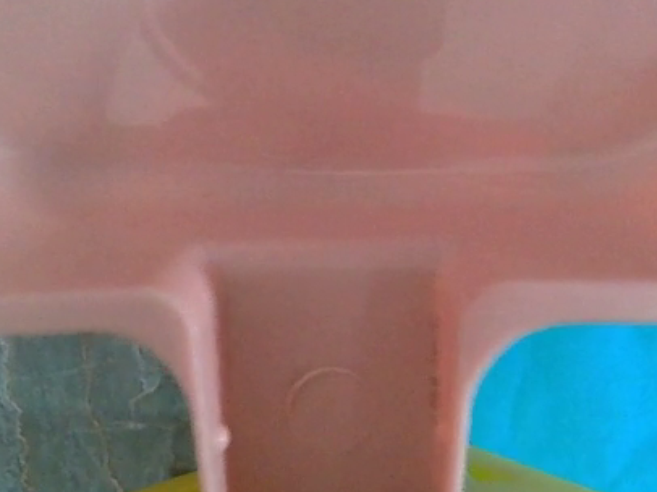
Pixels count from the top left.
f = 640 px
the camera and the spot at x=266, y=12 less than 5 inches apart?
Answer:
yes
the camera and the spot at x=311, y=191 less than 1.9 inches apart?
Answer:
no
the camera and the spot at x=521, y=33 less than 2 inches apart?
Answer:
no
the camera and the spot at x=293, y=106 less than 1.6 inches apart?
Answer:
no
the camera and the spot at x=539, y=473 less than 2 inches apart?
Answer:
no
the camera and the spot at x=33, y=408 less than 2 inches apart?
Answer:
no
